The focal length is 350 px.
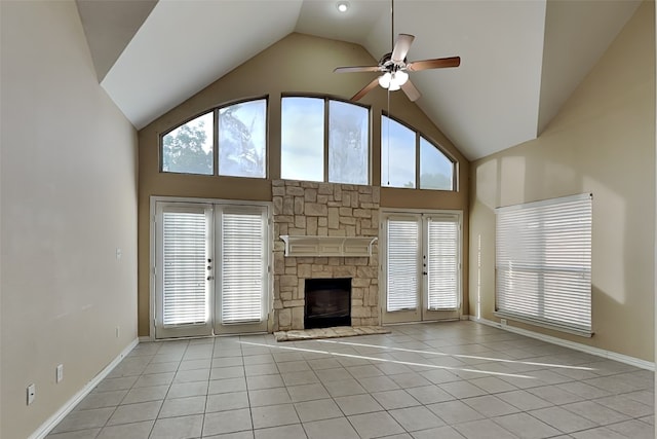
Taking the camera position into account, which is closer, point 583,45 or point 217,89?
point 583,45

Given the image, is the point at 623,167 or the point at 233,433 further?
the point at 623,167

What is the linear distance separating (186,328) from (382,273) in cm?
334

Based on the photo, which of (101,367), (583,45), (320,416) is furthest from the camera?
(583,45)

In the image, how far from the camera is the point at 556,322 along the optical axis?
5.06m

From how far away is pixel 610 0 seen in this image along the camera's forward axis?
406cm

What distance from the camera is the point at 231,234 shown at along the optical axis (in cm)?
551

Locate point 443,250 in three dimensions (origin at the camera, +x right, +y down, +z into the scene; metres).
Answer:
(2.22, 0.59, 6.71)

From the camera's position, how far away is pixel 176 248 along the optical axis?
206 inches

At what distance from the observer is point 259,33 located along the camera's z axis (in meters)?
5.12

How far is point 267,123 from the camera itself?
5.86 m

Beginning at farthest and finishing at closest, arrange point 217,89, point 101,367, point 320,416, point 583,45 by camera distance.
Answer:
point 217,89 → point 583,45 → point 101,367 → point 320,416

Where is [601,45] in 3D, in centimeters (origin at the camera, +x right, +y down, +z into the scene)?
(345, -220, 443)

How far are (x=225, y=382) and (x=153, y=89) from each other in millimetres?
3631

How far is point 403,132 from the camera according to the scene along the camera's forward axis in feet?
21.9

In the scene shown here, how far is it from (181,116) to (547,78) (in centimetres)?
526

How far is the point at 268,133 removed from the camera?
585 cm

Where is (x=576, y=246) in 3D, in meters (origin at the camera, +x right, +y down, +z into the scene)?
(3.40, 0.37, 4.80)

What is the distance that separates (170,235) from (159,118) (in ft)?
5.84

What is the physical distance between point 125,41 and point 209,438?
3619 millimetres

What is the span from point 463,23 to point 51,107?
4.82m

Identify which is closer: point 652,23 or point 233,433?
point 233,433

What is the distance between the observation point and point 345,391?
3443 mm
